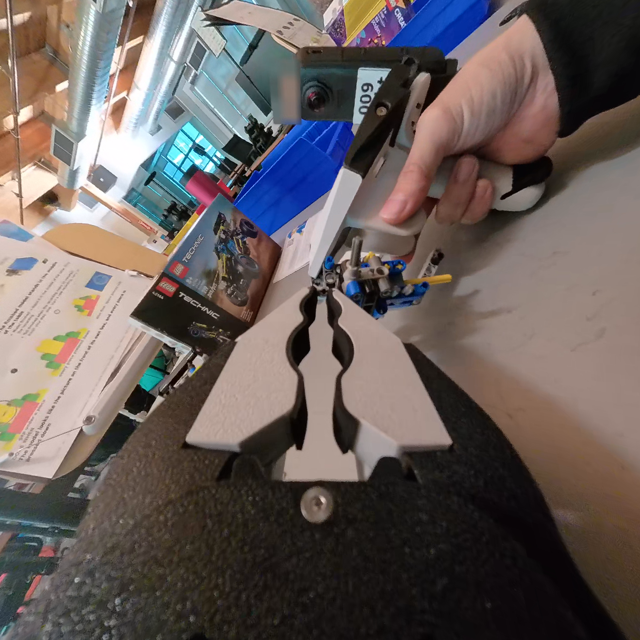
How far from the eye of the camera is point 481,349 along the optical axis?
0.157 metres

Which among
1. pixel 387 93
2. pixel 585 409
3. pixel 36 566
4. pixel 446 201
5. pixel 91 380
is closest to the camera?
pixel 585 409

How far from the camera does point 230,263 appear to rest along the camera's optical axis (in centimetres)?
41.9

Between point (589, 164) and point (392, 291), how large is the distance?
158 millimetres

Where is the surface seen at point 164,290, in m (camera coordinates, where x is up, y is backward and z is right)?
(0.037, -0.337, -0.196)

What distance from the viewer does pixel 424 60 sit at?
0.605 feet

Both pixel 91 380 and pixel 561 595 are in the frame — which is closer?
pixel 561 595

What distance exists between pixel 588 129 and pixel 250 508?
11.58 inches

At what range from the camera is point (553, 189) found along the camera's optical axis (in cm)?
18.1

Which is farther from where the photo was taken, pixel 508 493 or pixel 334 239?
pixel 334 239

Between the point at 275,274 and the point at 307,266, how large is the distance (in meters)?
0.091

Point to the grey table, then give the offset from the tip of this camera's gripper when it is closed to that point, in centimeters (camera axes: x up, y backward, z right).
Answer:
[540,346], offset (-2.8, 1.6, 11.2)

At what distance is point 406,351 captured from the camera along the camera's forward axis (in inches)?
3.66

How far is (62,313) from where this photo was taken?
378mm

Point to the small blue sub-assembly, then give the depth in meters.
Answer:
(377, 284), 0.150 meters

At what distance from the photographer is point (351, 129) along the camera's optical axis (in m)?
0.579

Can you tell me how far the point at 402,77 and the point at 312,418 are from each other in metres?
0.240

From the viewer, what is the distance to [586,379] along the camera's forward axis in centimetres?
11.8

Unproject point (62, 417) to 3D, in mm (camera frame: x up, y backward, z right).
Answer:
(-119, -328, -315)
